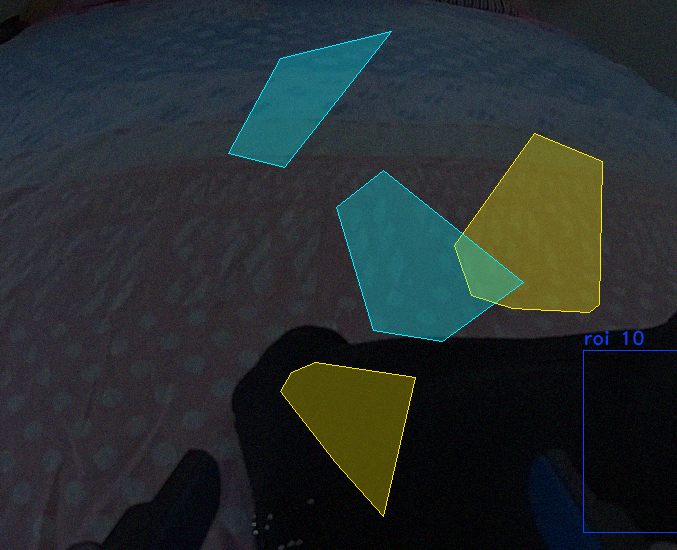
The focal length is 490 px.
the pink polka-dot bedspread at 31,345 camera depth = 204 mm
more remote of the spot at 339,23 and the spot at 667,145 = the spot at 339,23
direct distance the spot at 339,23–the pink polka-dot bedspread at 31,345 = 786 mm
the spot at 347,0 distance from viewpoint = 1046 mm
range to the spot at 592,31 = 1684 mm
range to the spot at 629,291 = 254 mm
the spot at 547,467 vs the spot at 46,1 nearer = the spot at 547,467
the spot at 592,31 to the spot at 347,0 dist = 1294 mm
